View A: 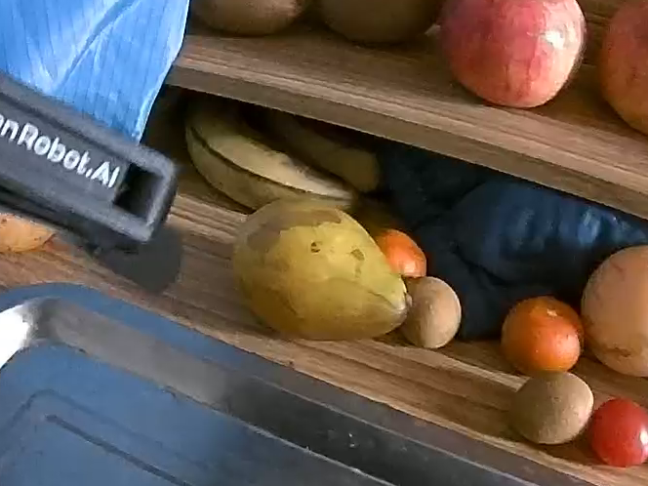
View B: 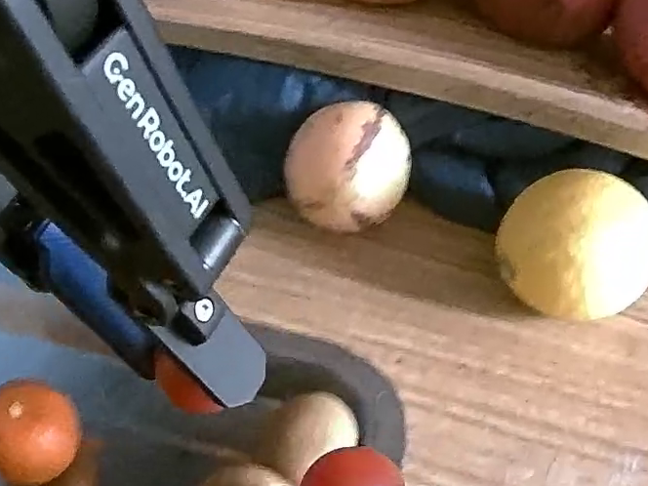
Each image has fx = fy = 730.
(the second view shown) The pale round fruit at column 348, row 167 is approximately 5.0 centimetres in width.
